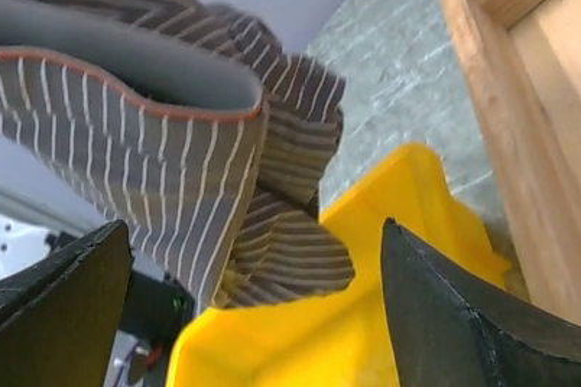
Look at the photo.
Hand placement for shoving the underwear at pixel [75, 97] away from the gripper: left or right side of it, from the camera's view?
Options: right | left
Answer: right
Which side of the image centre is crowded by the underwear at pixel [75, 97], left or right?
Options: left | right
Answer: left
